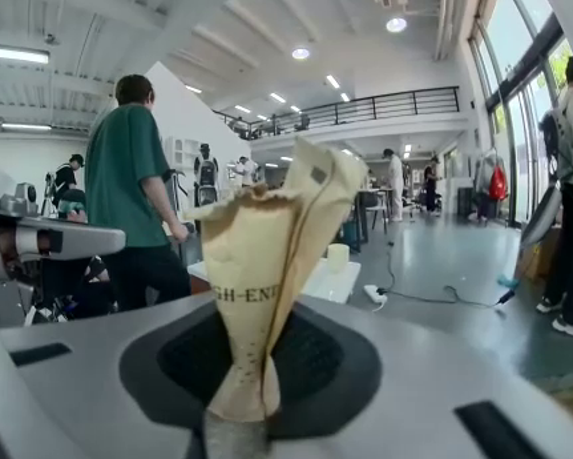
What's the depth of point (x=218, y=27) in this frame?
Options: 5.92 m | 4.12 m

4.12 m

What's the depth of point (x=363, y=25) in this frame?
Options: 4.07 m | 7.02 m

4.07 m

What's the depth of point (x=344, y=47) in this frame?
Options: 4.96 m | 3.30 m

4.96 m

